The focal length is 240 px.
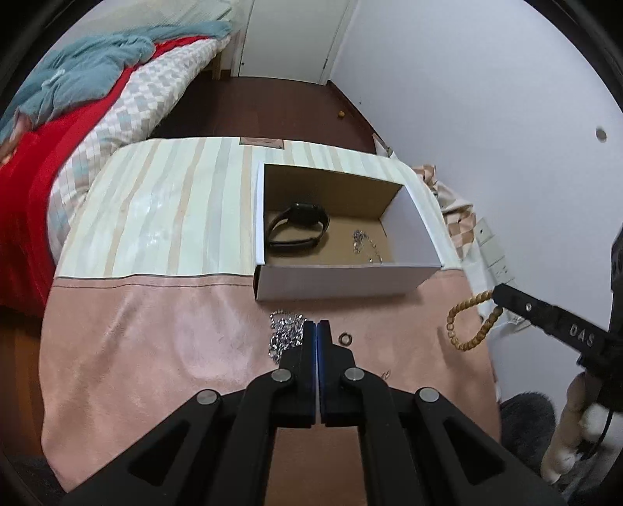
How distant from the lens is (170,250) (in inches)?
8.64

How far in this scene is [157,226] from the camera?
0.747 ft

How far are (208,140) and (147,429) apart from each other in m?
0.398

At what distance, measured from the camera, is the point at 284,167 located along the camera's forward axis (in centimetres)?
22.9

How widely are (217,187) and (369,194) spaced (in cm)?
19.3

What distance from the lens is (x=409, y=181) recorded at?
15.97 inches

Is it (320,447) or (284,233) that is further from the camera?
(284,233)

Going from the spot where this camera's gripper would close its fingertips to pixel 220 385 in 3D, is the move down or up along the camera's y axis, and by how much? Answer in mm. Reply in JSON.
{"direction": "down", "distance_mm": 68}

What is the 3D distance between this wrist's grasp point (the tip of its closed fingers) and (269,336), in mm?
92

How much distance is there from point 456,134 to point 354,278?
38.93 inches

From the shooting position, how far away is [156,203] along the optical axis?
0.241 m

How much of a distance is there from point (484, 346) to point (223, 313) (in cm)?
34.8

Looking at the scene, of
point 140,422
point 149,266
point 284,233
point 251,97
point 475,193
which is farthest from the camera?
point 251,97

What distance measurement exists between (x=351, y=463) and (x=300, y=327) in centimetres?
14.5

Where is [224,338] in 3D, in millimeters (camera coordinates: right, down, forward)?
(-80, 66, 194)

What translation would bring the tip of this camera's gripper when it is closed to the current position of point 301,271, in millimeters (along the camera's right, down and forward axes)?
(-9, -30, 47)

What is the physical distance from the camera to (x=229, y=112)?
1198 millimetres

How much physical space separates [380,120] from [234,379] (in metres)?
1.577

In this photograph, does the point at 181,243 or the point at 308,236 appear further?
the point at 308,236

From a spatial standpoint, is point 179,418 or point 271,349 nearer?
point 179,418

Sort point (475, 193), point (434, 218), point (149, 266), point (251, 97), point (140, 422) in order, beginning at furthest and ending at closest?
point (251, 97) → point (475, 193) → point (434, 218) → point (149, 266) → point (140, 422)

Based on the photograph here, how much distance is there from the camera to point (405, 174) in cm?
41.7

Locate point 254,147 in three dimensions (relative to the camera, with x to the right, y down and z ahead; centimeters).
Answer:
(-9.4, -18.7, 34.0)

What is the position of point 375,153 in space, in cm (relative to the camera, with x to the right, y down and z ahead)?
(38.1, -68.9, 133.3)

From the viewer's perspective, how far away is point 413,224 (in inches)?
10.18

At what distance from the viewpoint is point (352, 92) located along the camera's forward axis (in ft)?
5.002

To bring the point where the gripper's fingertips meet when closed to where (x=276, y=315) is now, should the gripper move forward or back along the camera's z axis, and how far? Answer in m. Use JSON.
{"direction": "forward", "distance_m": 0.089}
